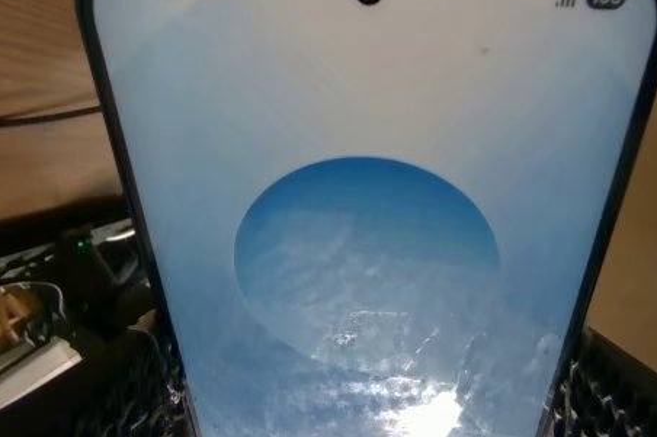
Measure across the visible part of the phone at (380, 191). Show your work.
Real size ≈ 8.0 cm
Edges: (126, 189), (622, 194)
Apparent size = √((622 - 126)² + (194 - 189)²) = 496 px
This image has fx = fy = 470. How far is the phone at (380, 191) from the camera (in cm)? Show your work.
Distance from the camera = focal length × real size / apparent size = 470 × 8.0 / 496 = 7.6 cm
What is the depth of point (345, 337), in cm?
9.0
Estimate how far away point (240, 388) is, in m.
0.097
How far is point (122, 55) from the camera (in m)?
0.068
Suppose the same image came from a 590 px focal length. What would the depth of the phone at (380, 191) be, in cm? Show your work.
Distance from the camera = focal length × real size / apparent size = 590 × 8.0 / 496 = 9.5 cm
